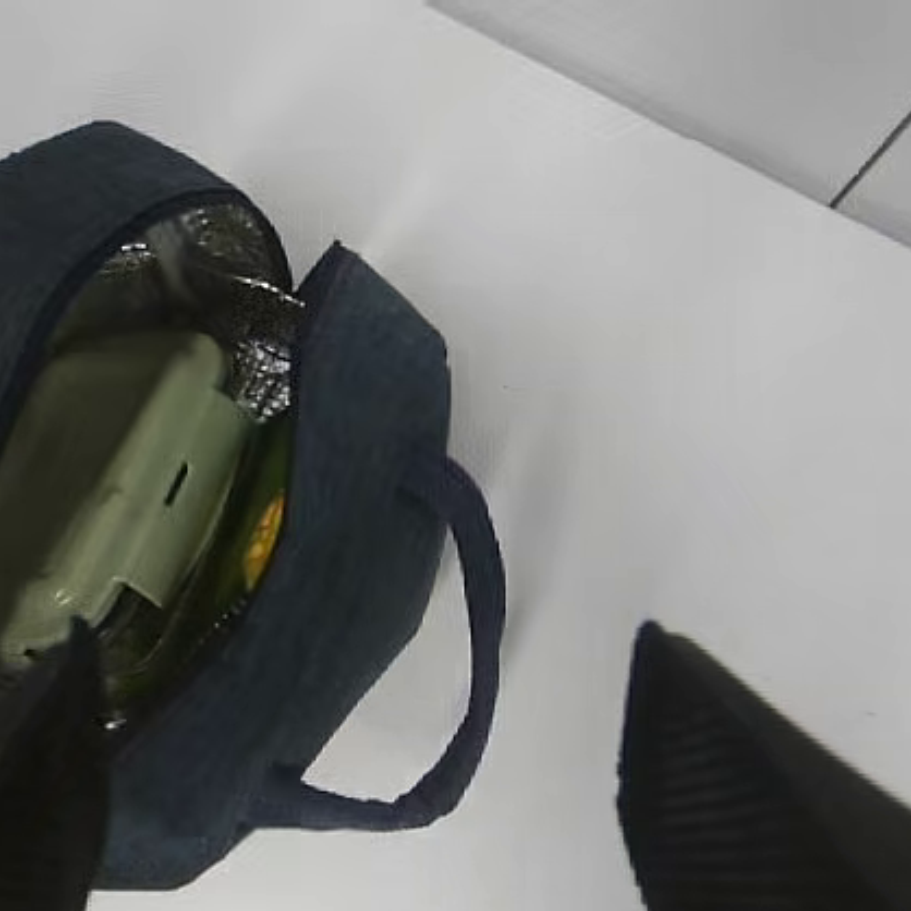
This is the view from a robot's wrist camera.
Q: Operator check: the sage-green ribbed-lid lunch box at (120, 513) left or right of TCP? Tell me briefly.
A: To center on the sage-green ribbed-lid lunch box at (120, 513), the arm must translate left.
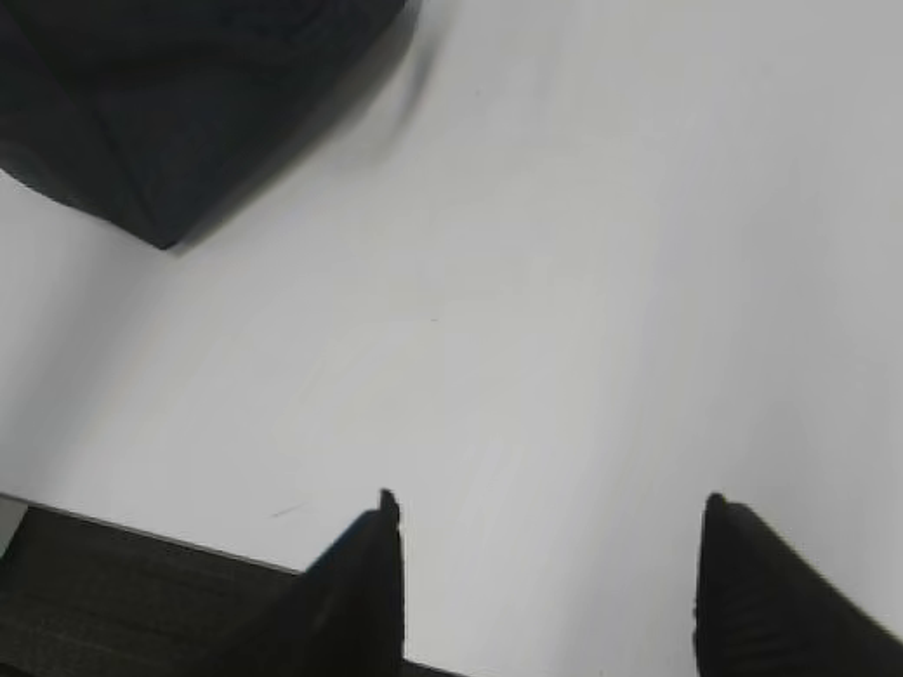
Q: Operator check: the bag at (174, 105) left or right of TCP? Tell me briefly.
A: To center on the bag at (174, 105), the arm must translate left.
